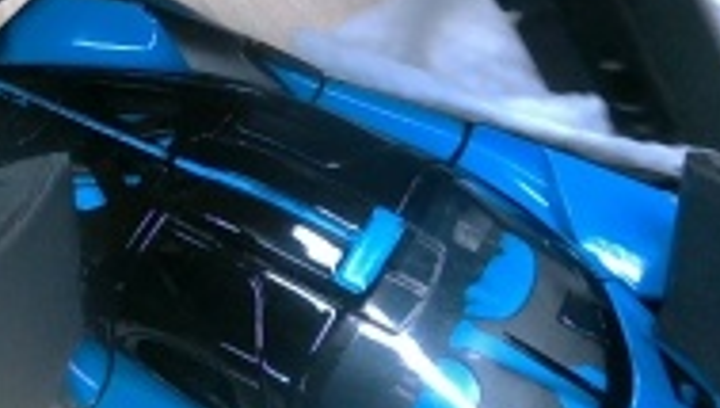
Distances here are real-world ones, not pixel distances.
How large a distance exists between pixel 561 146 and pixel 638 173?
0.011m

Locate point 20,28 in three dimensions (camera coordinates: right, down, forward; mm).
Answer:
(-56, -29, 133)

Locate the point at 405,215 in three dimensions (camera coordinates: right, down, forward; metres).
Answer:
(0.006, 0.001, 0.106)

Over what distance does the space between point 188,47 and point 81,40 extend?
0.018 meters

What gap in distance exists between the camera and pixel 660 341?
99mm

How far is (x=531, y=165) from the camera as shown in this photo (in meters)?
0.116

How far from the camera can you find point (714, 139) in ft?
0.376

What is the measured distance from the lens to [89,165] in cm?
11.1

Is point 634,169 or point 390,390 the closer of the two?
point 390,390

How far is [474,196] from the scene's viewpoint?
112 millimetres

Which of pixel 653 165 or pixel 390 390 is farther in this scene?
pixel 653 165

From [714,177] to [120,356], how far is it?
0.070m

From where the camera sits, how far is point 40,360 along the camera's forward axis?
74 millimetres

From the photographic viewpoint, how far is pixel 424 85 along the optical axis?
133 millimetres

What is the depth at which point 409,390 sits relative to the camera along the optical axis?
0.096 m

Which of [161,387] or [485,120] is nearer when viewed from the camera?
[161,387]

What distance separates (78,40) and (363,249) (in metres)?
0.064

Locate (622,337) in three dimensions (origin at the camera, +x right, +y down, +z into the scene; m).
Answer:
(0.031, 0.016, 0.103)

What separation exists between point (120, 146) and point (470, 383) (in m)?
0.055

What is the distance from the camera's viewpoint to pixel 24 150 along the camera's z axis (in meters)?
0.114
